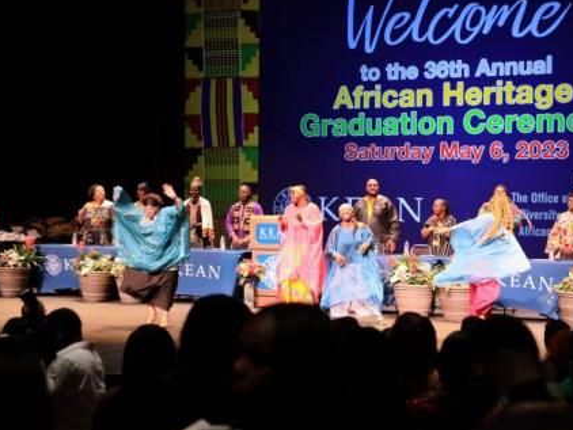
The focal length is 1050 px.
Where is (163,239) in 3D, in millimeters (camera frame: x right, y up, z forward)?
(-1262, -251, 10781)

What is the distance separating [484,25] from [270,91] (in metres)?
3.22

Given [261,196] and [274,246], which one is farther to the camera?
[261,196]

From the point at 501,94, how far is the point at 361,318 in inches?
163

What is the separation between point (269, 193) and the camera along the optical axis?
49.6ft

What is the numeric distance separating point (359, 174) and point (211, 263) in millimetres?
2855

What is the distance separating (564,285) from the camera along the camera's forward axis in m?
11.0

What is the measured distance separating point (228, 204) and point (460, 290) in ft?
16.1

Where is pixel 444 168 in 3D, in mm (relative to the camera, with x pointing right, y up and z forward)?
(2113, 617, 14055)

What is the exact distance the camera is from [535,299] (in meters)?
11.4

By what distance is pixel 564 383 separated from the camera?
371 cm

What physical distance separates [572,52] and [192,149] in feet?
18.8

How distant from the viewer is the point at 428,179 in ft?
46.4

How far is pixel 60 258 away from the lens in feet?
45.1

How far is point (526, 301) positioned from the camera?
11.4 meters

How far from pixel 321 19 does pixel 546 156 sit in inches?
144

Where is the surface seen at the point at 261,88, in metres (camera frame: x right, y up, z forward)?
(-0.36, 1.83, 15.22)

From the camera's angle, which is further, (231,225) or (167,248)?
(231,225)

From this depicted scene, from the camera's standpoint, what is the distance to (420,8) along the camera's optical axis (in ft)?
46.0

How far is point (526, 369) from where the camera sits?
6.82 feet
